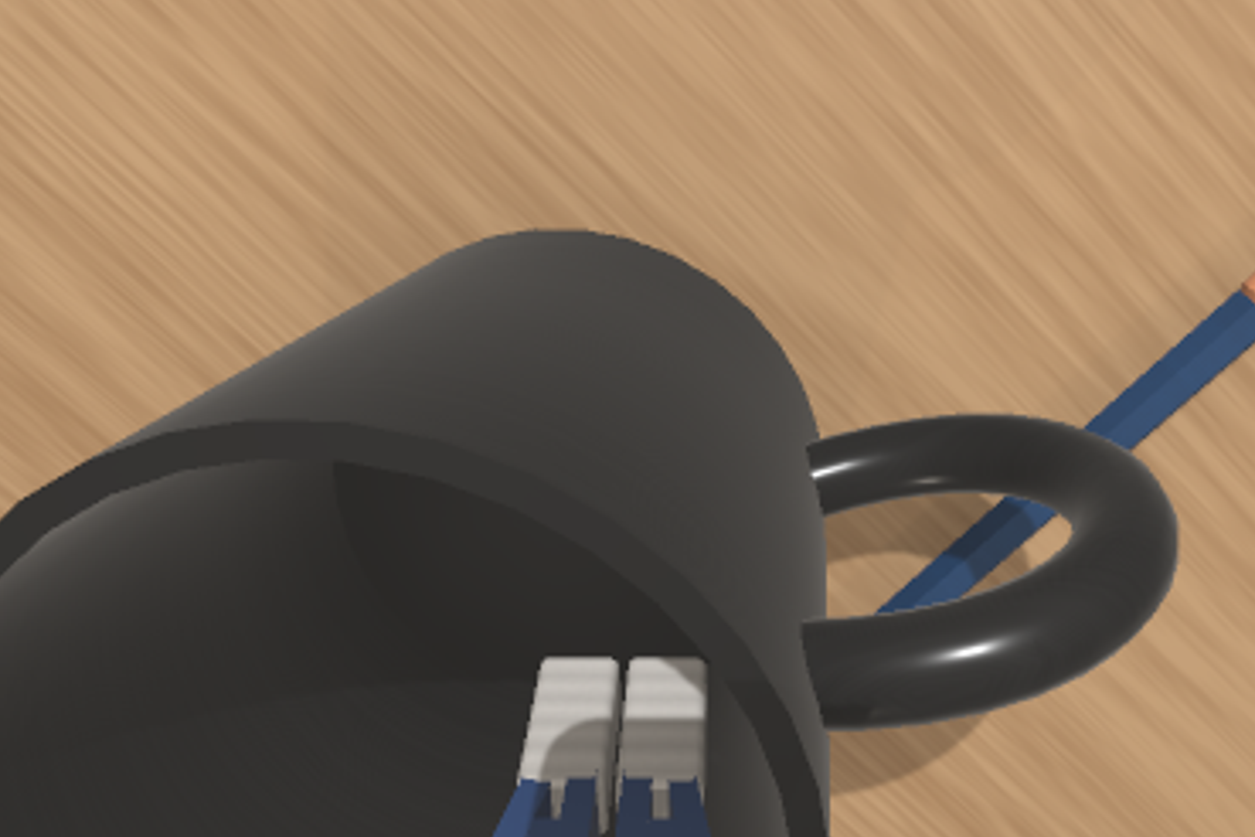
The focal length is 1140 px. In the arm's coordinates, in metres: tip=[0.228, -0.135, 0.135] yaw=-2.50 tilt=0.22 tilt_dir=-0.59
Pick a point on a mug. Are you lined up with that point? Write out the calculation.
Mug: pixel (365, 648)
Spot straight below the gripper: (687, 474)
Offset right in the image ~ -0.047 m
Offset up in the image ~ -0.024 m
Image right, in the arm's axes = (cos(yaw), sin(yaw)) = (cos(-2.50), sin(-2.50)) = (-0.801, -0.598)
Image up, in the arm's axes = (-sin(yaw), cos(yaw)) = (0.598, -0.801)
Move = offset right * image right + offset up * image up = -0.047 * (-0.801, -0.598) + (-0.024) * (0.598, -0.801) = (0.023, 0.047) m
Goal = tip + move = (0.228, -0.135) + (0.023, 0.047) = (0.251, -0.088) m
Length of the move = sqrt(0.023**2 + 0.047**2) = 0.052 m
Lined up (within 0.02 m)? 0.052 >= 0.02, so no
